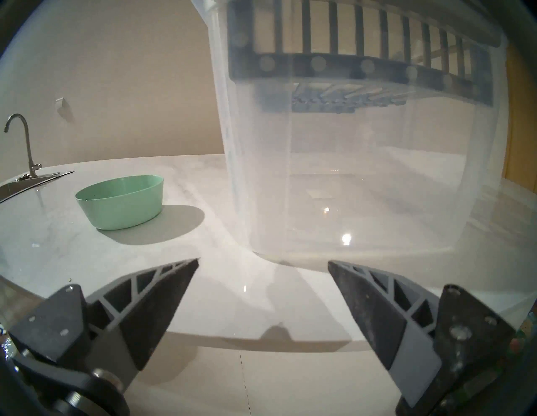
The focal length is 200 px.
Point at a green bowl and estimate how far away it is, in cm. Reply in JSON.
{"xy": [121, 202], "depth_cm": 21.8}
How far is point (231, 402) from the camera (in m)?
0.089
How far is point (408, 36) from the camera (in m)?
0.109
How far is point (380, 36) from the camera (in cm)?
11.1
